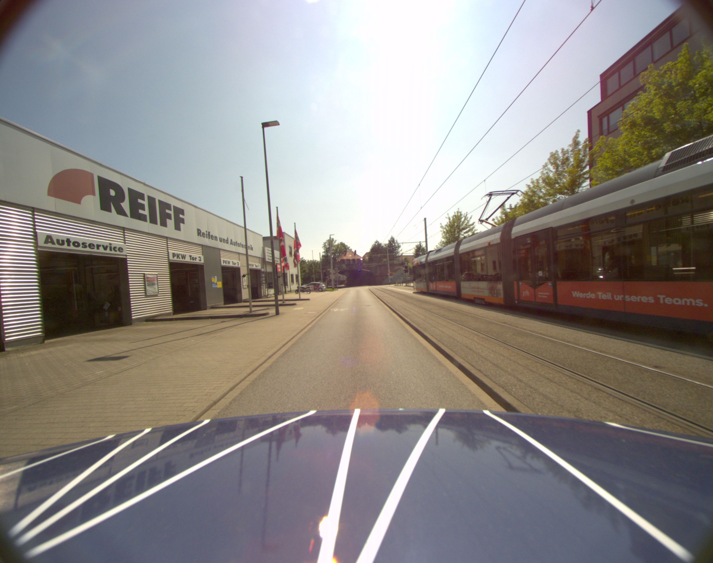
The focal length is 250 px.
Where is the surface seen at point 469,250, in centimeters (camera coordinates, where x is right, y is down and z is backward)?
(526, -158, -1178)

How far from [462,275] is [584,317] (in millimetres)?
7036

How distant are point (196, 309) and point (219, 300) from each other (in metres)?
1.57

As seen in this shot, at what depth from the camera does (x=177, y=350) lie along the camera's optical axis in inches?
263

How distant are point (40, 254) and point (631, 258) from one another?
1775 cm

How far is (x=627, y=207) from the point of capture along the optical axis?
481cm

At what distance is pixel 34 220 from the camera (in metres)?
7.91

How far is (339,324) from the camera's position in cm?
984

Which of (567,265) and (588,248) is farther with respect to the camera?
(588,248)

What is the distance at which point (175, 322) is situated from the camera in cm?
1165

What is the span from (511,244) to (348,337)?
6.34 meters

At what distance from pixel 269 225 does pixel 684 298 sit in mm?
12649

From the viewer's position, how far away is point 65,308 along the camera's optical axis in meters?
16.0

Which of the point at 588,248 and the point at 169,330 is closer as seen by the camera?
the point at 588,248

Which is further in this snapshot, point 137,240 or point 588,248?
point 137,240

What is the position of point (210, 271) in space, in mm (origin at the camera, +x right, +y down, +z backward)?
(-10047, -861, -17092)

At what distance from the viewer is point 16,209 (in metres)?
7.50

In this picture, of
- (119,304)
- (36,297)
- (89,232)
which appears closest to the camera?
(36,297)

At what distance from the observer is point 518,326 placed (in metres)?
7.14

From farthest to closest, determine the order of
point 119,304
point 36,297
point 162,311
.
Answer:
point 162,311 > point 119,304 > point 36,297

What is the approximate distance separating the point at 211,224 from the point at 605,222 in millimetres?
19774

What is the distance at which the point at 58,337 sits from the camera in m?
9.84

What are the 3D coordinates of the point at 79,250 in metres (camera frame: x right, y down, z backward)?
(-10.13, -1.24, -9.10)
